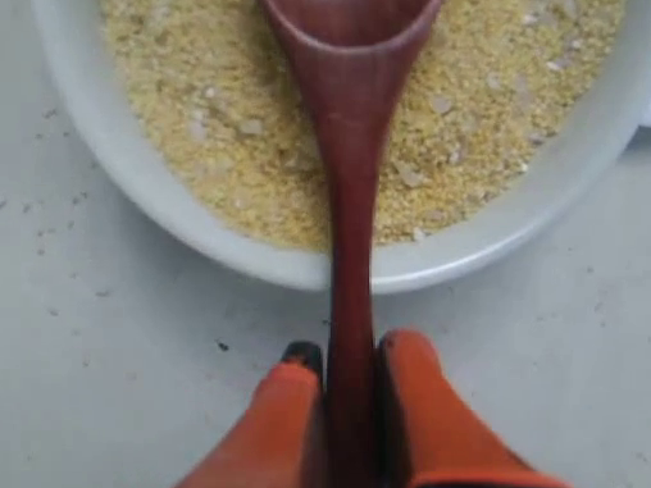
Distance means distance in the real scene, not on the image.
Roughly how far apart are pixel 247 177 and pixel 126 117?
27mm

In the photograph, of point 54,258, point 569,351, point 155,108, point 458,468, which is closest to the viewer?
point 458,468

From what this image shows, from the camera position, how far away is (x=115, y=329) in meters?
0.189

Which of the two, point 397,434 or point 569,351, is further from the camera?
point 569,351

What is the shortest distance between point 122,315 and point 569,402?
0.483ft

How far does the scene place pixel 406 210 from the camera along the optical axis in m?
0.139

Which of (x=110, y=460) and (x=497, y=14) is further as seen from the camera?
(x=110, y=460)

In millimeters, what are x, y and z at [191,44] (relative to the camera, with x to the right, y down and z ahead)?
(-27, -41, 129)

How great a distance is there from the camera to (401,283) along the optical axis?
13.6 cm

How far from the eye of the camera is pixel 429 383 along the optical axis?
0.323 ft

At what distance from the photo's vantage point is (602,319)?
206 millimetres

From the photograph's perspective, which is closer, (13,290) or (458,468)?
(458,468)

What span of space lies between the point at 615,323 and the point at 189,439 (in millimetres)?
142

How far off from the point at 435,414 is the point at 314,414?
0.060 feet

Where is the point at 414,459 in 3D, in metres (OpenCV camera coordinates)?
(0.011, 0.027, 0.080)

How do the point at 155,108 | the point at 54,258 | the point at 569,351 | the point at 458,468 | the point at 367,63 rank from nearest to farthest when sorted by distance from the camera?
the point at 458,468
the point at 367,63
the point at 155,108
the point at 54,258
the point at 569,351

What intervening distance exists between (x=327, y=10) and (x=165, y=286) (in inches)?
4.11

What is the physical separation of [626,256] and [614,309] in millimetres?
18

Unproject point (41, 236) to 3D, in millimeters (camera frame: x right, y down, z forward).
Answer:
(-79, -2, 180)

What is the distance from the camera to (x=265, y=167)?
0.135 m

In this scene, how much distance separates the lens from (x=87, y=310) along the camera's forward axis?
187 mm

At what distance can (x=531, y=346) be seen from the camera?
0.206m

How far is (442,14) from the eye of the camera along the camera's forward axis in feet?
0.428
